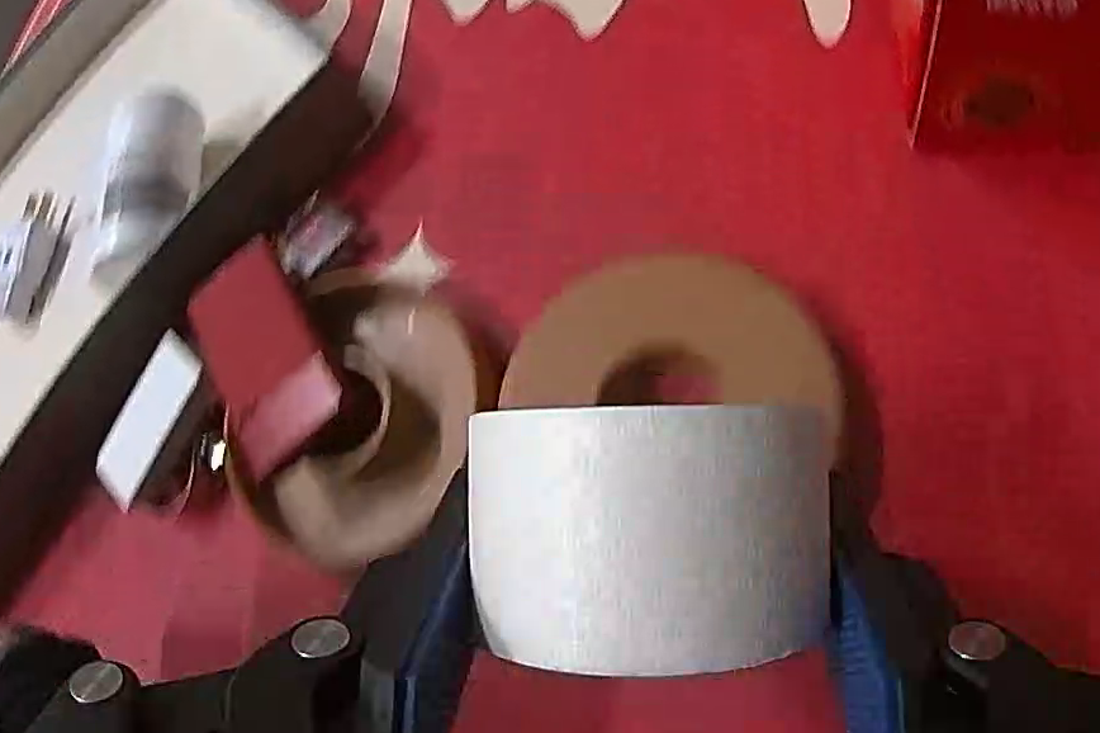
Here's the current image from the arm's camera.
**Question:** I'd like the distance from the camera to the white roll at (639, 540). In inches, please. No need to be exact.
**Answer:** 3in

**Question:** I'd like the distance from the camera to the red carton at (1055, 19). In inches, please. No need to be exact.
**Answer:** 6in

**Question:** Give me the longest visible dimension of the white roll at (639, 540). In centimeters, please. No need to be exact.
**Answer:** 4cm

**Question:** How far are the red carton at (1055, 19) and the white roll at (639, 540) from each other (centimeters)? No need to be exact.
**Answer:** 15cm

